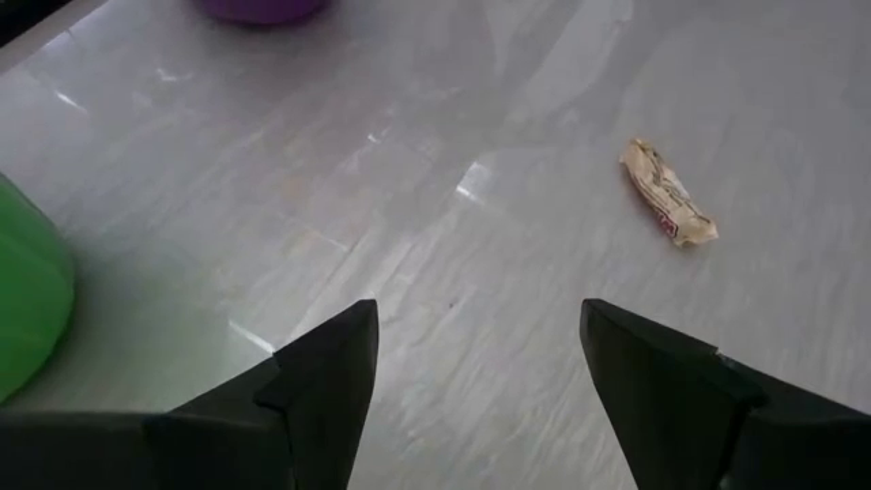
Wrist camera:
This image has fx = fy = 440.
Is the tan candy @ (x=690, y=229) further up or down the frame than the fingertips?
In the frame, the tan candy @ (x=690, y=229) appears further up.
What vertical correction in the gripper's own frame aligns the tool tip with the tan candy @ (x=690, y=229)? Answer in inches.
The up/down move of the end effector in its own frame that lines it up with the tan candy @ (x=690, y=229) is 1.0 inches down.
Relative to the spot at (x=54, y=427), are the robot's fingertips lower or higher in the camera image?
In the camera image, the robot's fingertips appear higher than the spot at (x=54, y=427).
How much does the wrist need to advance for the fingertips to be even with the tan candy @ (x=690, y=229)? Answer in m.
0.162 metres forward.
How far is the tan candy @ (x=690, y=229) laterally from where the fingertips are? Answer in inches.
5.7 inches right to line up with the tan candy @ (x=690, y=229).
